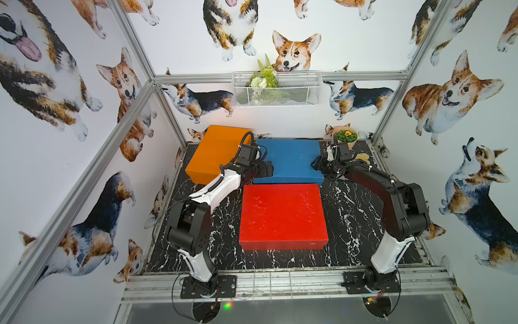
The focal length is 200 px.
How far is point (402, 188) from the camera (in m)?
0.536
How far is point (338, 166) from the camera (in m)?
0.740
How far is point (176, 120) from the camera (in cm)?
112.8
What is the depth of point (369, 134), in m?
1.256
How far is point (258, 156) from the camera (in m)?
0.777
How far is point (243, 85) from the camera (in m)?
0.962
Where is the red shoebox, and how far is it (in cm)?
(293, 216), 79.2 cm
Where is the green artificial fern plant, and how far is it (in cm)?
(265, 78), 84.0 cm
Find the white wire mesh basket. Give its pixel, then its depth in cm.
(251, 89), 85.5 cm
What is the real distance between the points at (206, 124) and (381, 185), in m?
0.961
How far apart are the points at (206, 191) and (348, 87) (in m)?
0.873
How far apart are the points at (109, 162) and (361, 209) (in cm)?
101.7
